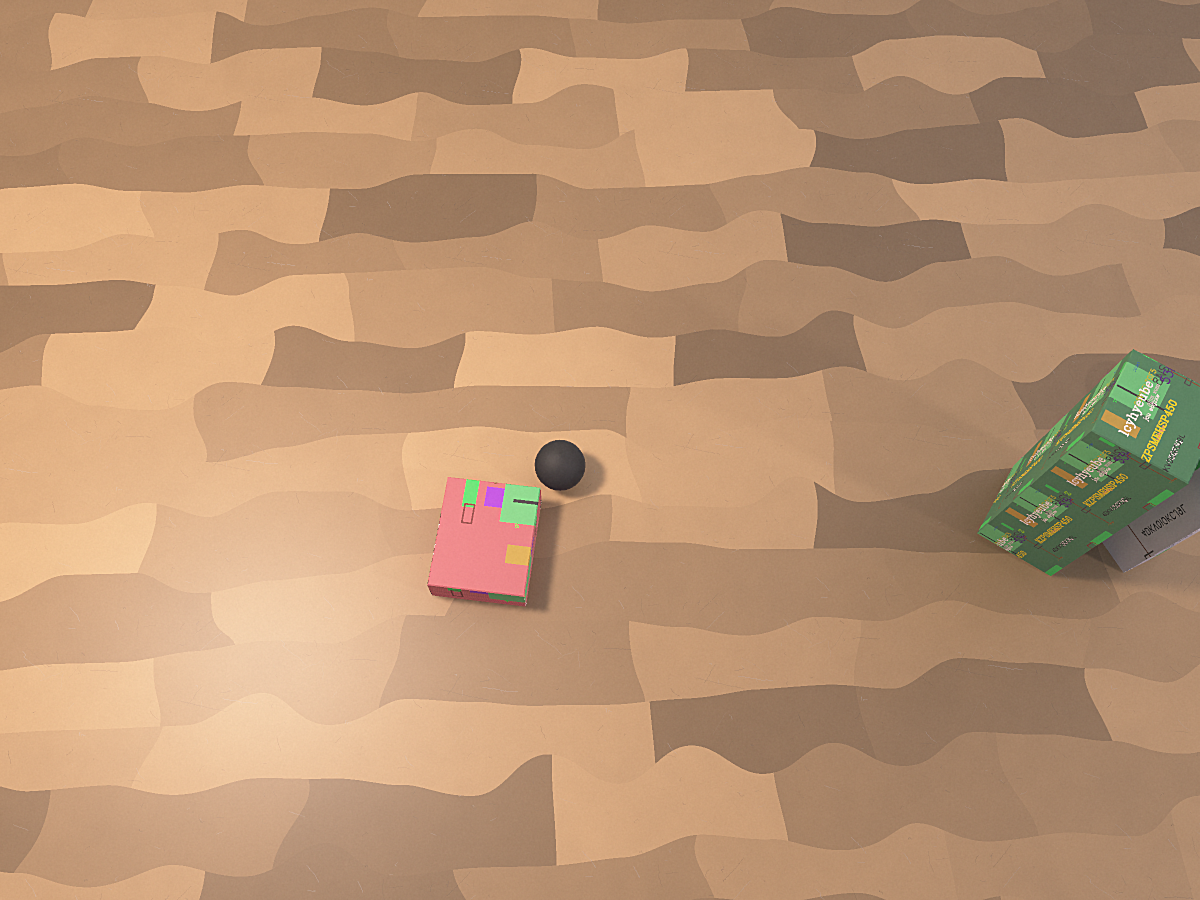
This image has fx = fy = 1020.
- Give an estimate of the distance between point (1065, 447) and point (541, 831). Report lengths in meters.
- ~0.439 meters
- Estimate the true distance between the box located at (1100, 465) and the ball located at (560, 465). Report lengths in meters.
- ~0.371 meters
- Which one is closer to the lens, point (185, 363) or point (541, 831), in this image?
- point (541, 831)
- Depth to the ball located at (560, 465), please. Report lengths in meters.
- ~0.776 meters
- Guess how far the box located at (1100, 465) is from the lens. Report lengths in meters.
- ~0.646 meters
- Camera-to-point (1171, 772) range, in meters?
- ~0.733 meters
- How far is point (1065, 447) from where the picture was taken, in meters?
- ~0.670 meters
